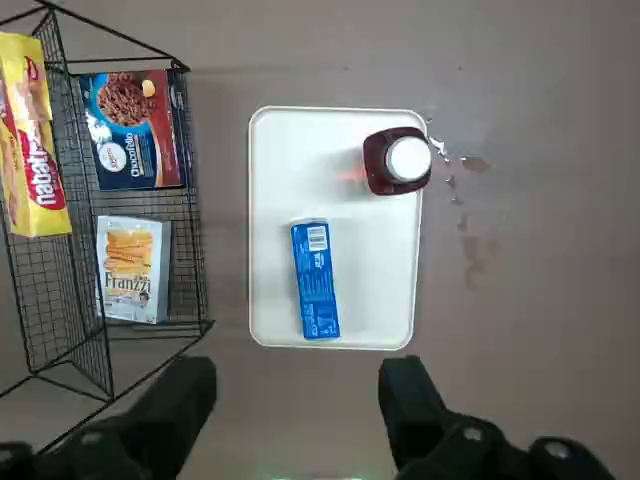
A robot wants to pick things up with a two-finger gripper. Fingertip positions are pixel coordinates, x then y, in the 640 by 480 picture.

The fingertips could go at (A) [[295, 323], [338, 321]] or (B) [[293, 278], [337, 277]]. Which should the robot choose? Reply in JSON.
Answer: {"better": "B", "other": "off_balance"}

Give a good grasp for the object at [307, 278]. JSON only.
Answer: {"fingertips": [[292, 280], [340, 275]]}

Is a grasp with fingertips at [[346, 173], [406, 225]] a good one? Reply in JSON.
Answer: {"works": false, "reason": "misses"}

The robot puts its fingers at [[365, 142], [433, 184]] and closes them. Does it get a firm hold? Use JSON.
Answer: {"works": true}

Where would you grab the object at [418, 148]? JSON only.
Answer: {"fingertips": [[404, 115], [404, 202]]}

